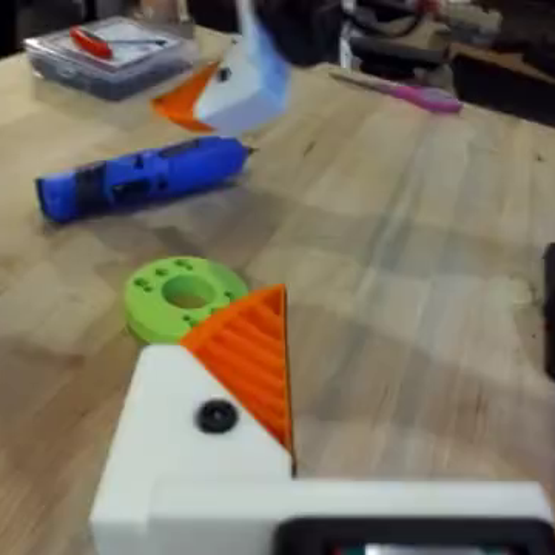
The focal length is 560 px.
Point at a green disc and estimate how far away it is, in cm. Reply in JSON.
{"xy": [184, 285], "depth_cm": 42.0}
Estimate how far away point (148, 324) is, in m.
0.372
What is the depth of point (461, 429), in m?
0.370
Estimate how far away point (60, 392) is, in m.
0.341
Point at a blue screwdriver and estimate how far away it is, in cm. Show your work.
Position in the image: (148, 176)
Opposite edges: (40, 201), (250, 152)
Span in pixels = sqrt((250 - 40)^2 + (201 - 152)^2) = 216 px
Physical span ≈ 20.6 cm
Depth = focal length * physical span / span in pixels = 560 * 20.6 / 216 = 53.4 cm
